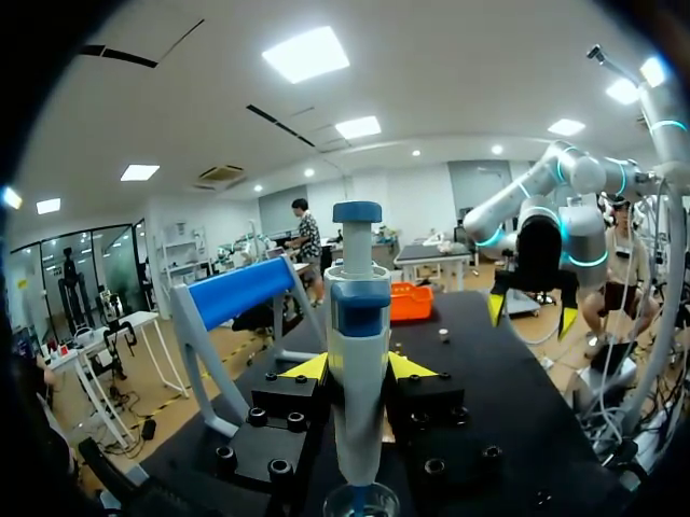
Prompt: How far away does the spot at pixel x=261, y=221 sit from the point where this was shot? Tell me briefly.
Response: 6.18 m, roughly.

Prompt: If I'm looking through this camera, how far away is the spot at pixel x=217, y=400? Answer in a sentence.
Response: It's 0.37 m away.

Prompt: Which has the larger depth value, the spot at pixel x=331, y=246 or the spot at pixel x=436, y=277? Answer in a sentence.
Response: The farther one is the spot at pixel x=331, y=246.

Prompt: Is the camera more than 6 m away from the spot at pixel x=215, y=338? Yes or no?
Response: no

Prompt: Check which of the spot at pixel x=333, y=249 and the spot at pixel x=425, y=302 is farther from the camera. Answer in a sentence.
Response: The spot at pixel x=333, y=249 is the more distant one.

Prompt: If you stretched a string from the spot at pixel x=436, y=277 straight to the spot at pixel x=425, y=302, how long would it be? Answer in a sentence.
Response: It comes to 3.54 m.

